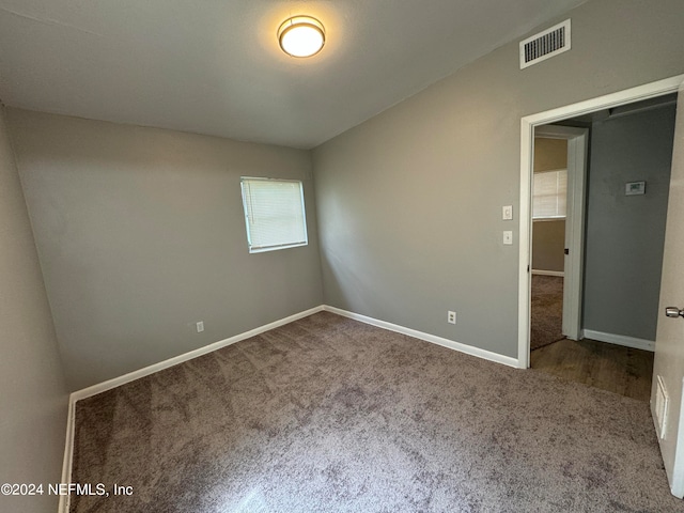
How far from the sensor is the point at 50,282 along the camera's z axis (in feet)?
7.40

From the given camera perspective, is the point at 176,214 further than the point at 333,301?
No

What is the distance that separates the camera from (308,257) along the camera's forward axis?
4.14 metres

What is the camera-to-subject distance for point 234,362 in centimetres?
289

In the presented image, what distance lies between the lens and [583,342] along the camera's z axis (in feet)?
9.32

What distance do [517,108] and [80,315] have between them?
13.3ft

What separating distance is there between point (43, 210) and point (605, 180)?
4926mm

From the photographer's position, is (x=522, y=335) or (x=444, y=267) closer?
(x=522, y=335)

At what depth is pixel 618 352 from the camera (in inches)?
102

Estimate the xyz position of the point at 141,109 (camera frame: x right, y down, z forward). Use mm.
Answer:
(-1702, -1248, 2336)

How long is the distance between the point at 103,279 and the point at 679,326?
398cm

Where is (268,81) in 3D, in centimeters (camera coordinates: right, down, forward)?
(-60, -143, 225)

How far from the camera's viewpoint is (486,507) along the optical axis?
1336 mm

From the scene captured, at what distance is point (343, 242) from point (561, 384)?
2.67 metres

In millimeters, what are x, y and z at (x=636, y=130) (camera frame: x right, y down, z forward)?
(2607, -1112, 2436)

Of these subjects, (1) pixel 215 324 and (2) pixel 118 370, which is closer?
(2) pixel 118 370

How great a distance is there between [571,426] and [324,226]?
3.29 metres

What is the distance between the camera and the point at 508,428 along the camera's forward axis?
70.9 inches

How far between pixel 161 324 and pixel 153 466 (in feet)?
4.79

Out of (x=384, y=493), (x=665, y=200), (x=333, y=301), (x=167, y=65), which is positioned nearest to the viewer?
(x=384, y=493)

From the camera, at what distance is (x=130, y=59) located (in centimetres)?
177

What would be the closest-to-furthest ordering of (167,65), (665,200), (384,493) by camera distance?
(384,493) → (167,65) → (665,200)

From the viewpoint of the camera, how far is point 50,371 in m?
1.84
